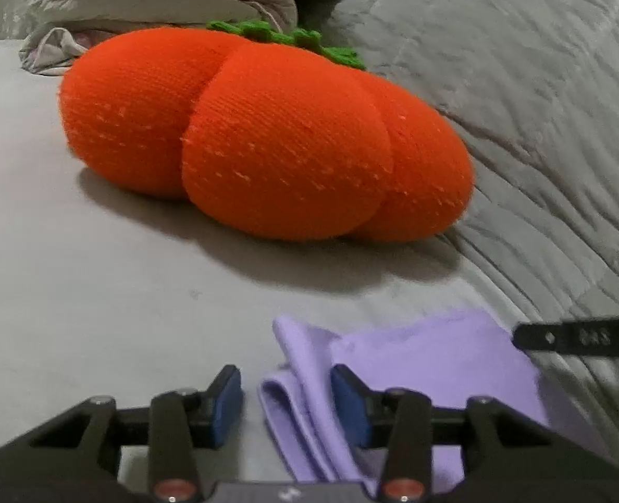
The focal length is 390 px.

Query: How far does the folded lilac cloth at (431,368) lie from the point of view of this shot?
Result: About 187mm.
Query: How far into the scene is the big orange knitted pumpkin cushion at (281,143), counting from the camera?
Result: About 194mm.
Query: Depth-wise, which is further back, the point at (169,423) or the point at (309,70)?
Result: The point at (309,70).
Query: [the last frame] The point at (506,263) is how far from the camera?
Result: About 317mm.
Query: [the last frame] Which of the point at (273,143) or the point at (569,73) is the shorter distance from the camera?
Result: The point at (273,143).
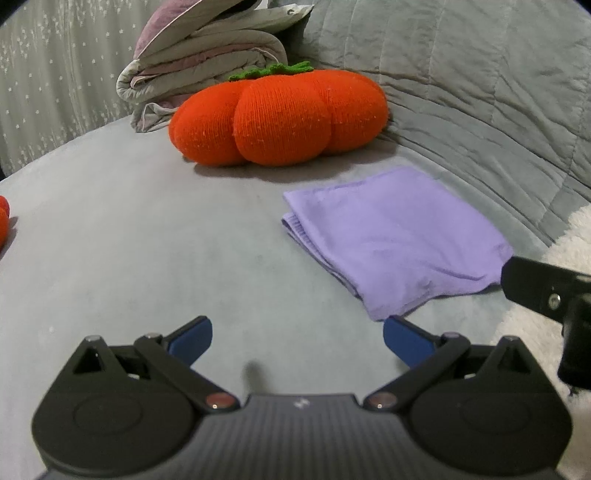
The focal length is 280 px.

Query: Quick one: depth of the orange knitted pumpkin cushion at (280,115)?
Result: About 295mm.
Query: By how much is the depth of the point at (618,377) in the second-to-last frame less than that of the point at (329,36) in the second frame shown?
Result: 354mm.
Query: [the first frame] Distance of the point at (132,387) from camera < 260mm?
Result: Yes.
